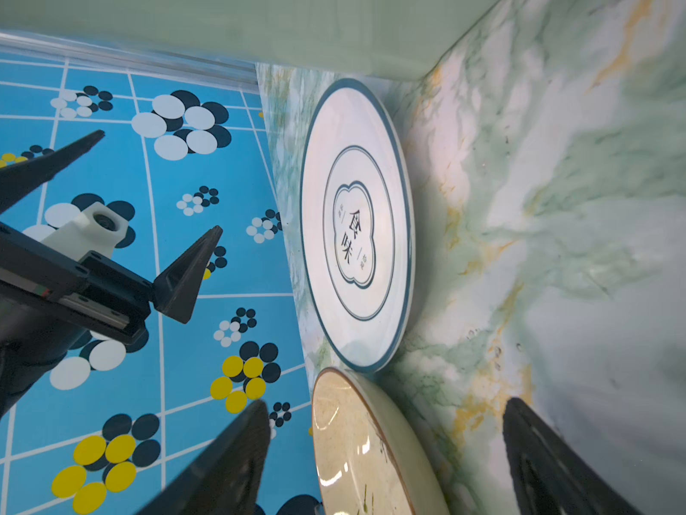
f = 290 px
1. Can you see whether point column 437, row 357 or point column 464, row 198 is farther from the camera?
Looks like point column 437, row 357.
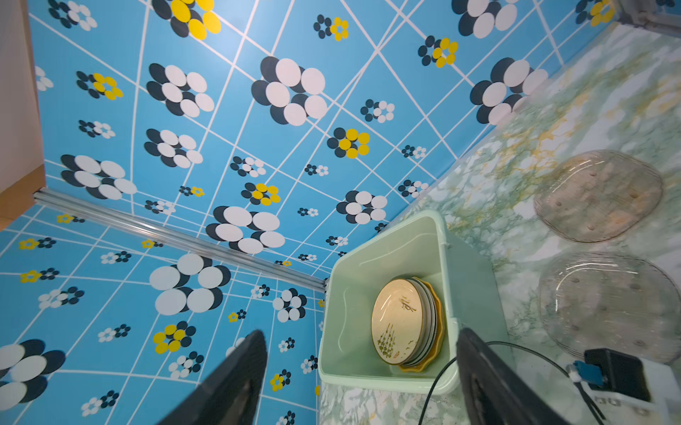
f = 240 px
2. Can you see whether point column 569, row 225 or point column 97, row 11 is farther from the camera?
Looks like point column 97, row 11.
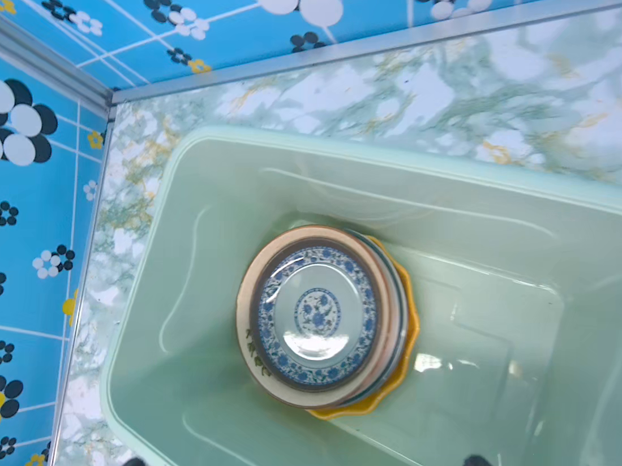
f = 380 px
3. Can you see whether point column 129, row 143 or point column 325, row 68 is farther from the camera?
Looks like point column 129, row 143.
